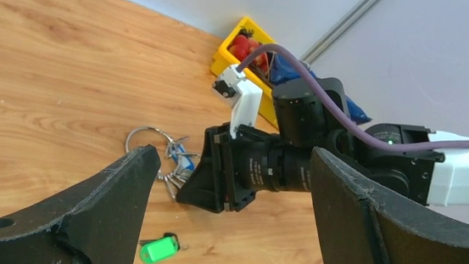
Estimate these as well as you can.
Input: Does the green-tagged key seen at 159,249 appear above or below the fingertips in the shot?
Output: below
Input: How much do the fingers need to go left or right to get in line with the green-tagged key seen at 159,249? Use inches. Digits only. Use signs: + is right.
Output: -3.2
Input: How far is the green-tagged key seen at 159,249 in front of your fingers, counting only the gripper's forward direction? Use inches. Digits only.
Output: 2.3
